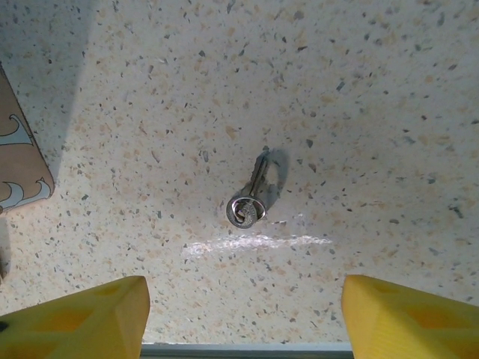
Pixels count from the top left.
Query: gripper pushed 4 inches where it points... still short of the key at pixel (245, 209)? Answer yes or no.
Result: no
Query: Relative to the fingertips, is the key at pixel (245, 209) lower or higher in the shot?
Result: higher
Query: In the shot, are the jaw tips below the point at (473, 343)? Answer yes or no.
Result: no
